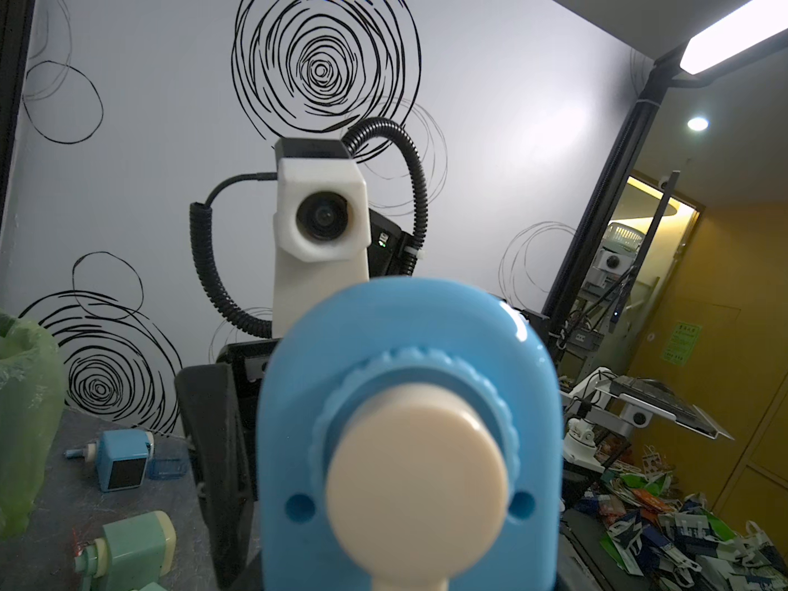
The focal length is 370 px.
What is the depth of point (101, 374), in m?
0.713
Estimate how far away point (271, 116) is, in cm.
65.1
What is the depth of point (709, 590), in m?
2.209
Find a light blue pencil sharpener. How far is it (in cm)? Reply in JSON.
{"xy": [412, 408], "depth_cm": 5.8}
